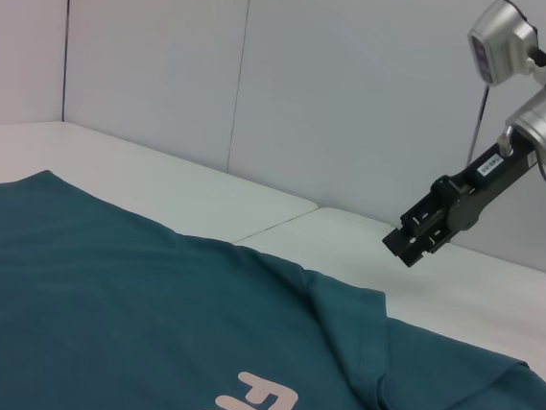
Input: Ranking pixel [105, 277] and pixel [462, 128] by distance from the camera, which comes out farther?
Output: pixel [462, 128]
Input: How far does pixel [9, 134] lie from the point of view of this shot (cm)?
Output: 99.7 centimetres
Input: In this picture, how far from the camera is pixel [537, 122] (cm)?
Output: 52.5 centimetres
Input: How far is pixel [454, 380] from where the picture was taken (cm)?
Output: 47.0 centimetres
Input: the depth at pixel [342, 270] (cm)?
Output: 67.2 centimetres
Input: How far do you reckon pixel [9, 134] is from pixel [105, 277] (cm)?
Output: 56.9 centimetres
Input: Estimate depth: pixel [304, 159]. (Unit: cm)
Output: 93.6 centimetres
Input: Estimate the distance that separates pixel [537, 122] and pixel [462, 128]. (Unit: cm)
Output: 28.5 centimetres
